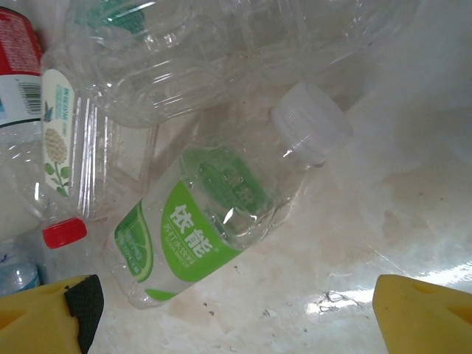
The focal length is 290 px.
width (the white cap) - 29 millimeters.
farther of the white cap and the white printed label at (57, 92) - The white printed label.
the white printed label at (57, 92) to the white cap at (312, 125) dist - 141 millimeters.
